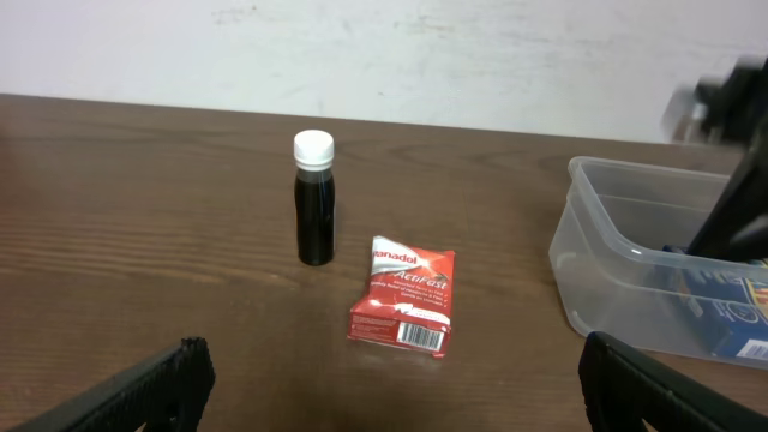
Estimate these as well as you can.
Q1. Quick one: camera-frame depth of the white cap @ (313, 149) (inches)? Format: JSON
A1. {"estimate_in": 11.3}

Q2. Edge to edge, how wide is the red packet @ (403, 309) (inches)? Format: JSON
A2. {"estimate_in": 2.4}

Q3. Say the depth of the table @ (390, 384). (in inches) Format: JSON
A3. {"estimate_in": 10.2}

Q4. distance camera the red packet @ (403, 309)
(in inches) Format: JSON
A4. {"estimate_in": 10.5}

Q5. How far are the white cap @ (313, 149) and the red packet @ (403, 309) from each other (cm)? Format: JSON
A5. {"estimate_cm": 13.2}

